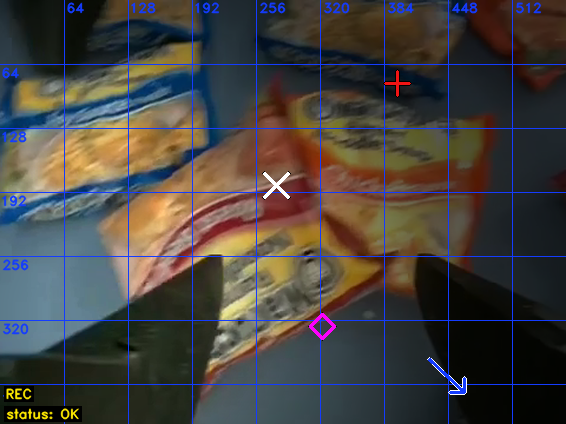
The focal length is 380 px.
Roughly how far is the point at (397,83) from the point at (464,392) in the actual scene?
21.0 cm
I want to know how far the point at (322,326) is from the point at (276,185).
9.2 cm
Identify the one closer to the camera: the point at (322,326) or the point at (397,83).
The point at (322,326)
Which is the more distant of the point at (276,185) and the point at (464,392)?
The point at (276,185)
